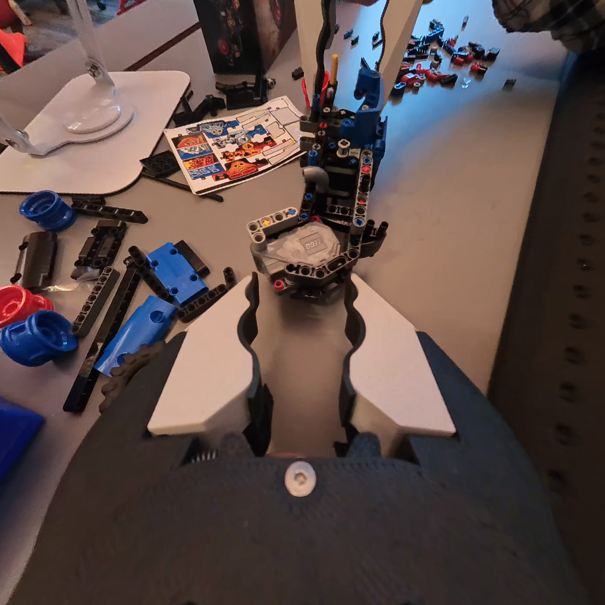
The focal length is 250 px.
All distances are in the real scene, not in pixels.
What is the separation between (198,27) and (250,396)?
58.5 centimetres

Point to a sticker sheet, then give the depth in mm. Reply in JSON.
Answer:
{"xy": [235, 144], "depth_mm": 262}

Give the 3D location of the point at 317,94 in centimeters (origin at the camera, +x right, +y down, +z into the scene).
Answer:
(1.1, -14.9, 18.2)

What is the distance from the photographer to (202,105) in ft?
0.94

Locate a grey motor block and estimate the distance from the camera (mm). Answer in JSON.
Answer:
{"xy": [304, 245], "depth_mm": 148}

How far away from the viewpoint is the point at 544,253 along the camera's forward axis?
172 millimetres

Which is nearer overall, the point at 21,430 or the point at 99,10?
the point at 21,430

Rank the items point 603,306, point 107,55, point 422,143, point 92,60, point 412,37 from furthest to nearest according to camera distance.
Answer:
point 107,55 → point 412,37 → point 92,60 → point 422,143 → point 603,306

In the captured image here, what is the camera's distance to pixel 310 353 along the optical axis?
165 millimetres

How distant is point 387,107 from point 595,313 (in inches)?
10.58

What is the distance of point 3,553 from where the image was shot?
0.13 metres

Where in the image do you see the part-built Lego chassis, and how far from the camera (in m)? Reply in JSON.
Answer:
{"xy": [340, 183], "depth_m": 0.170}

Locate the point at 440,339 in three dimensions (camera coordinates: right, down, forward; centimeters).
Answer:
(8.9, 2.4, 16.4)

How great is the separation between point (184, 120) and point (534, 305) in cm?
36.7

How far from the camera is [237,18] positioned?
282 mm

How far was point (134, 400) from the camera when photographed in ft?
0.22

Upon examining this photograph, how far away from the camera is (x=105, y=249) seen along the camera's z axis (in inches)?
8.04

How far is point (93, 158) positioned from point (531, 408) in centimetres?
41.1

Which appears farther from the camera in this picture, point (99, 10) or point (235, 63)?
point (99, 10)

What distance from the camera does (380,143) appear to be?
0.17 m

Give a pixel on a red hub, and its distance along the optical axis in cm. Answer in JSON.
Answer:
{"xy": [16, 304], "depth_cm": 17.8}
